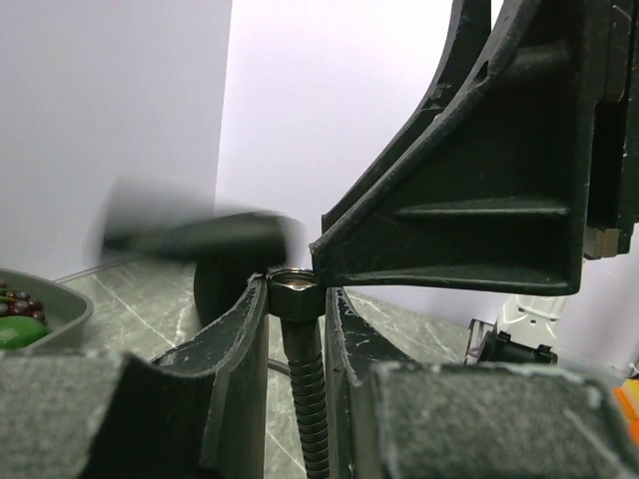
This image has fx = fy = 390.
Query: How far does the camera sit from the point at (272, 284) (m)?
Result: About 0.131 m
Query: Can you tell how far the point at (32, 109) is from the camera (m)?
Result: About 0.618 m
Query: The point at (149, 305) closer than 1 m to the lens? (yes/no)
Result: Yes
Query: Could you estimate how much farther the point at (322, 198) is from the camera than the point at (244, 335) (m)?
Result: About 0.838 m
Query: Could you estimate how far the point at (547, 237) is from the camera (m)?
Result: About 0.115 m
